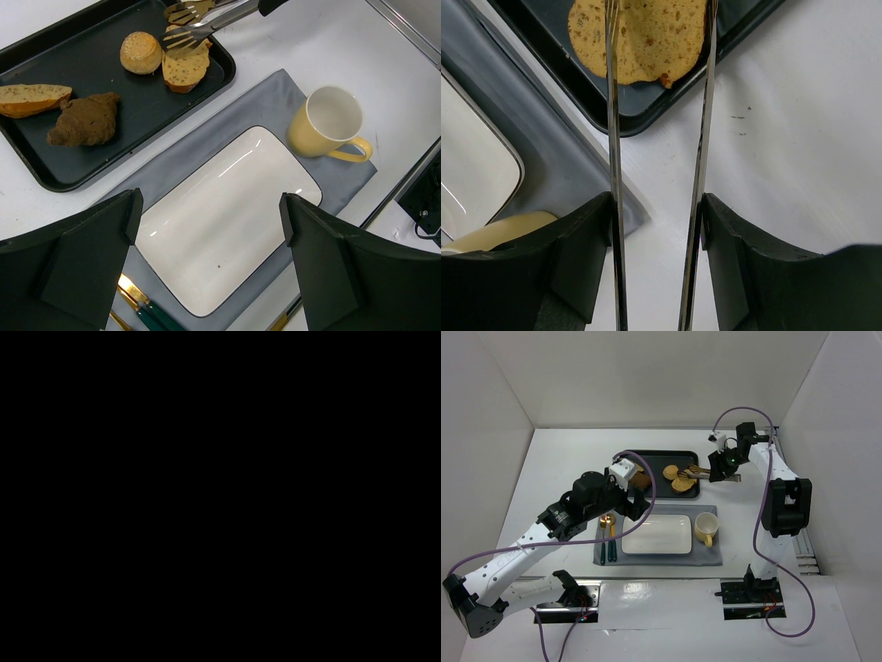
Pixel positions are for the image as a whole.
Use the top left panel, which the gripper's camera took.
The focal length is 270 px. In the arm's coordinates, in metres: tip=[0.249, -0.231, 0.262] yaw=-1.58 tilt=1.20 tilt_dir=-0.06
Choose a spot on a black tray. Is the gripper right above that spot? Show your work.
Black tray: pixel (138, 131)
Spot straight below the gripper: (191, 232)
Error right in the image ≈ -0.086 m
Error up in the image ≈ 0.148 m
Image right, in the arm's axes = (cos(yaw), sin(yaw)) = (cos(-1.58), sin(-1.58)) = (-0.009, -1.000)
Image up, in the arm's axes = (-sin(yaw), cos(yaw)) = (1.000, -0.009)
Move = error right · image right + error up · image up = -0.086 · (-0.009, -1.000) + 0.148 · (1.000, -0.009) = (0.149, 0.085) m
Target = tip + move = (0.249, -0.231) + (0.149, 0.085) = (0.398, -0.146) m
Length of the move = √(0.149² + 0.085²) = 0.172 m
Lined up (within 0.02 m)? 0.172 ≥ 0.02, so no
